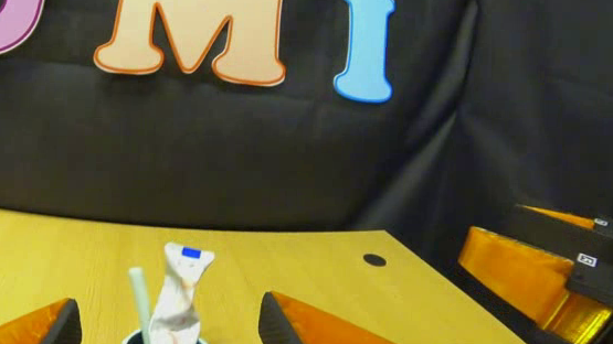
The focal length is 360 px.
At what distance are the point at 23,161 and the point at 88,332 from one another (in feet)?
1.25

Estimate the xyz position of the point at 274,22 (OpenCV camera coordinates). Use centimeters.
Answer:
(-4.1, -30.6, 59.3)

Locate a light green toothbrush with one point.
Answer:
(139, 303)

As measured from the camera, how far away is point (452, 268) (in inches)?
39.10

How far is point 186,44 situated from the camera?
21.04 inches

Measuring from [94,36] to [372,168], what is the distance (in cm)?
69.8

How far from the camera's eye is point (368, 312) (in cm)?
57.7

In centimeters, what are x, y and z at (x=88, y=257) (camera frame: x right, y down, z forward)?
(-34.1, 16.9, 48.1)

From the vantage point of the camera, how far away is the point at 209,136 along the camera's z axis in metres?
0.63

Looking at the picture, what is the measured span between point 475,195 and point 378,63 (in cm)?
52.5

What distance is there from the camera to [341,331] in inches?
4.88

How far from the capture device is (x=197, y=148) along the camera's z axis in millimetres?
630

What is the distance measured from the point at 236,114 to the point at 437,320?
1.954 feet

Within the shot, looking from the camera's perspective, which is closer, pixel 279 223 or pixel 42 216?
pixel 42 216

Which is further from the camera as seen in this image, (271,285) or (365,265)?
(365,265)

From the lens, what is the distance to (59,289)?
38.1 cm

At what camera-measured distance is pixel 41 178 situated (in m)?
0.51

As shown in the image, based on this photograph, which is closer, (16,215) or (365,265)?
(16,215)
